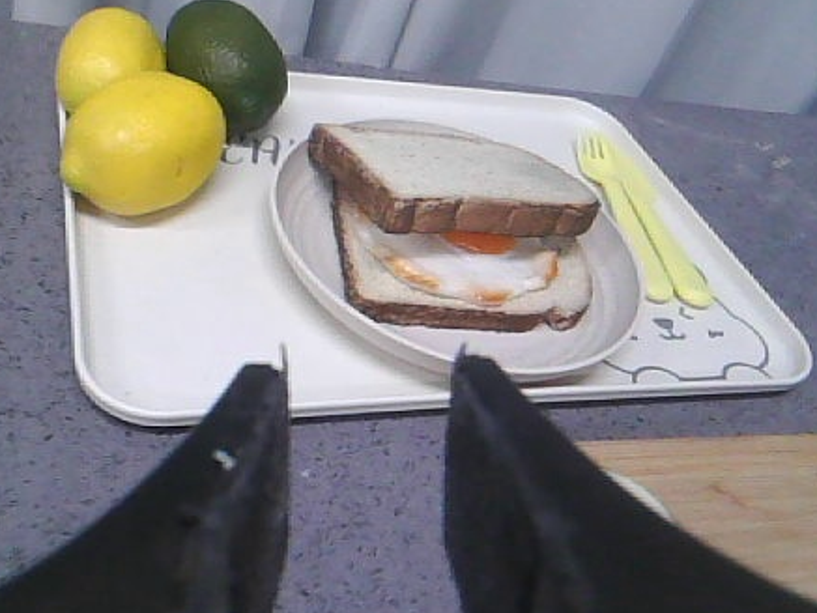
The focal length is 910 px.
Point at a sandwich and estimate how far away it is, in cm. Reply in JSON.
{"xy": [458, 227], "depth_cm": 43.0}
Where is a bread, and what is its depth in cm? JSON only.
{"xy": [429, 180], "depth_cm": 44.1}
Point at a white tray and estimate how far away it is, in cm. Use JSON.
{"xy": [187, 294], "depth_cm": 41.7}
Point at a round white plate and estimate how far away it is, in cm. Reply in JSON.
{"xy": [544, 354], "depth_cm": 44.1}
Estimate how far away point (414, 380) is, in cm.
41.2
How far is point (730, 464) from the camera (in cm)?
40.2
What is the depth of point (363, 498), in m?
0.36
